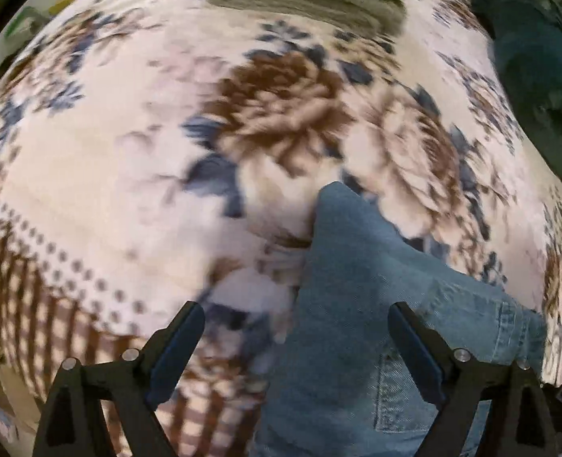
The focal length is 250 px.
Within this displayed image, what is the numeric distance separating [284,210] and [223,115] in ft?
0.361

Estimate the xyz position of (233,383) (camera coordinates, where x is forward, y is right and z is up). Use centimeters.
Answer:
(17.5, -4.1, -12.9)

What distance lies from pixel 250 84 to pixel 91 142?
0.177 meters

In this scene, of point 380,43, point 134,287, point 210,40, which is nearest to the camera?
point 134,287

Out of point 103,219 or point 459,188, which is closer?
point 103,219

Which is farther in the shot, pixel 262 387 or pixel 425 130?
pixel 425 130

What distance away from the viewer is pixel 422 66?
285 millimetres

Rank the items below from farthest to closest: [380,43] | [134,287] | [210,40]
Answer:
[380,43] > [210,40] > [134,287]

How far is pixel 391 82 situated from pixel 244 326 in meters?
0.333

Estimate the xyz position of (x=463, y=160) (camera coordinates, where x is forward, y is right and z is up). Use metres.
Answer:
(0.260, 0.247, 0.094)

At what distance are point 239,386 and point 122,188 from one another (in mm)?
199

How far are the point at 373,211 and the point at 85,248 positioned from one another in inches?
10.26

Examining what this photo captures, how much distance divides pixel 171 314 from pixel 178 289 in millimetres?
22

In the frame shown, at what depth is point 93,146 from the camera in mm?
185

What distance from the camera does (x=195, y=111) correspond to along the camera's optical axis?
0.212 meters

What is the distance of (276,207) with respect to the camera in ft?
0.681

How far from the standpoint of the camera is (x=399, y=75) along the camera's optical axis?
26.9cm

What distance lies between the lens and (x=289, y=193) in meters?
0.212

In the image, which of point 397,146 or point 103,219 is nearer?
point 103,219

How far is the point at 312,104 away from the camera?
9.17 inches

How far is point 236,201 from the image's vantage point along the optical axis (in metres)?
0.203

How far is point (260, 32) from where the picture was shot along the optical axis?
243mm

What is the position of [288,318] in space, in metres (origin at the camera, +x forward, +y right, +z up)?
(0.192, 0.005, -0.073)
